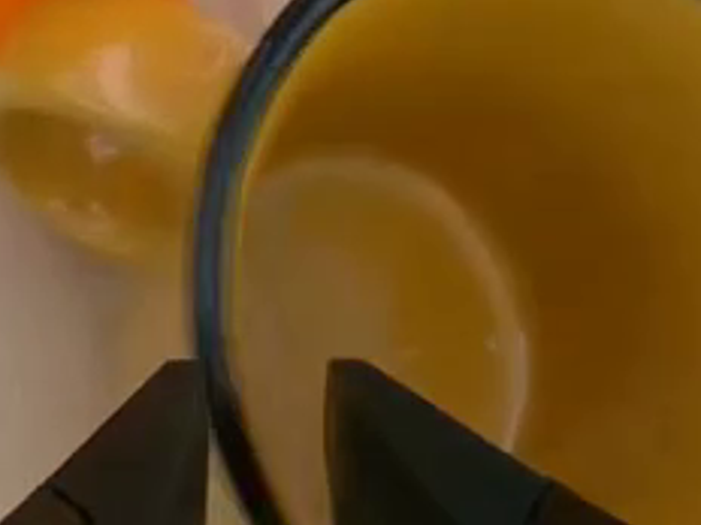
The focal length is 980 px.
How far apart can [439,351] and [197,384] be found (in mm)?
102

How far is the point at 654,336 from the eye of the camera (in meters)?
0.184

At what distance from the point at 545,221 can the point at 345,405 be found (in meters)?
0.100

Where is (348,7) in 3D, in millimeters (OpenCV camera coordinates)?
(-1, -34, 132)

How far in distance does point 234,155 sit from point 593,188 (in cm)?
8.8

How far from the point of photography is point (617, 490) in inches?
7.12

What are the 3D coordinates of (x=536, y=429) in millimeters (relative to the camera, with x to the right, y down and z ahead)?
(34, 32, 195)

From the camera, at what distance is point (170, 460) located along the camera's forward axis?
3.11 inches

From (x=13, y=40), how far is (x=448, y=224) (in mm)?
90

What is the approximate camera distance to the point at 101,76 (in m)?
0.144

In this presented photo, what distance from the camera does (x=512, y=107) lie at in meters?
0.176

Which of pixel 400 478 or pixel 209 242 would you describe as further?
pixel 209 242

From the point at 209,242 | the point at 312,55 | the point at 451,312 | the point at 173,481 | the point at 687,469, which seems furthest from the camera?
the point at 451,312

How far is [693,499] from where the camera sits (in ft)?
0.562

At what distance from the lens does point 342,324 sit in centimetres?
19.0

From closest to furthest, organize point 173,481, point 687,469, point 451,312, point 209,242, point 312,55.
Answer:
point 173,481 → point 209,242 → point 312,55 → point 687,469 → point 451,312

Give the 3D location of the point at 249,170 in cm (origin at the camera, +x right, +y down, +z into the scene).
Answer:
(-1.2, -1.1, 11.7)

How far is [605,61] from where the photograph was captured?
166 mm

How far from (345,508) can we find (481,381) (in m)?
0.099

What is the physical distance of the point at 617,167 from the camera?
17.9 centimetres

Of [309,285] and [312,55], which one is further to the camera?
[309,285]
